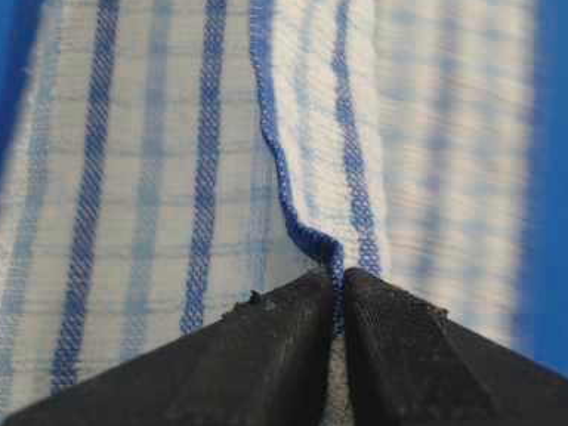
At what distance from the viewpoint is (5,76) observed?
9.55 inches

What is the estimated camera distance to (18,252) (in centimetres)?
21.8

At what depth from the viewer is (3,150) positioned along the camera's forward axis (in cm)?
23.0

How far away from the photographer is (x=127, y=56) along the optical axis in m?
0.238

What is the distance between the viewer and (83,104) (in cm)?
23.3

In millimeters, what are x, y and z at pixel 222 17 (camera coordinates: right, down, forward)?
(-15, -50, 242)

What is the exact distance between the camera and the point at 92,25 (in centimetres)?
24.1

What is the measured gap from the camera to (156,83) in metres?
0.235

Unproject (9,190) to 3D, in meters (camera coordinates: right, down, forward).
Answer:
(-0.064, -0.005, 0.225)

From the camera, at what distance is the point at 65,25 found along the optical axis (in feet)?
0.791

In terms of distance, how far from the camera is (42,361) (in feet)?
0.684
